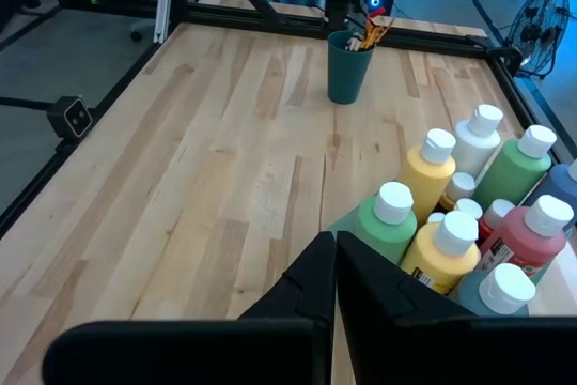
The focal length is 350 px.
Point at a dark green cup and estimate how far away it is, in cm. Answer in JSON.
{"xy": [347, 62], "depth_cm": 56.1}
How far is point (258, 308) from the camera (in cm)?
6.2
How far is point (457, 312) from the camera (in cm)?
6.1
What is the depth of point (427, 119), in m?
0.626
